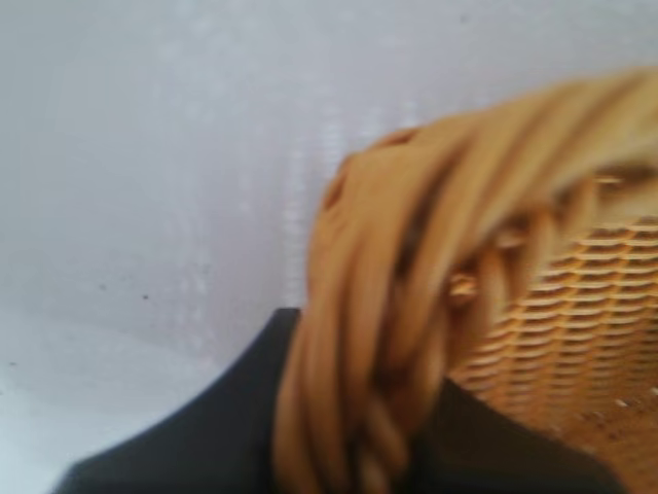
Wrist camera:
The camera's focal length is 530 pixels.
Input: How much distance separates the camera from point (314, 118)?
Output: 0.150m.
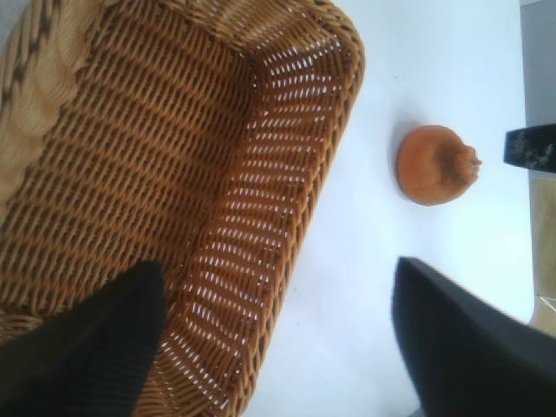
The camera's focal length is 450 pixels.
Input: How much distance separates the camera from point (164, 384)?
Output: 0.286m.
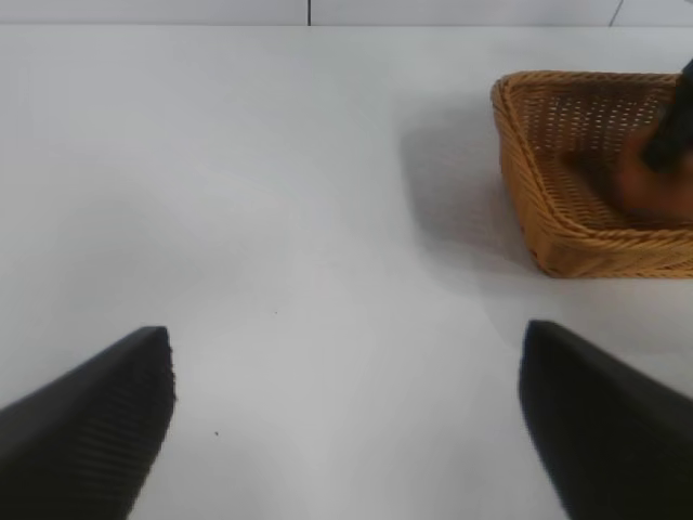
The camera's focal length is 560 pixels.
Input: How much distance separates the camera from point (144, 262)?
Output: 0.435m.
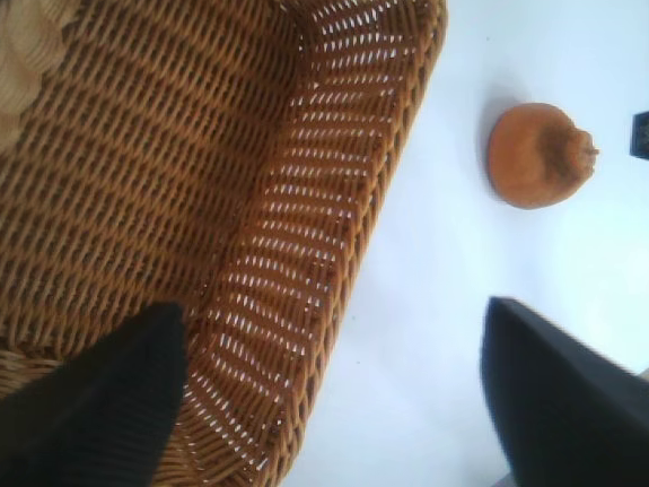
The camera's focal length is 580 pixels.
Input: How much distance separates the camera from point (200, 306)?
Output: 0.330m.
